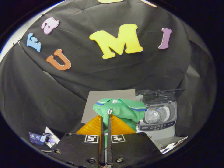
The distance from the camera to the surface at column 121, row 56 is 632 mm.
The distance from the camera to the surface at column 64, row 37 is 410 mm.
The distance from the camera to the surface at column 121, row 133 is 77 mm.
The distance from the camera to the surface at column 113, row 138 is 62 mm.
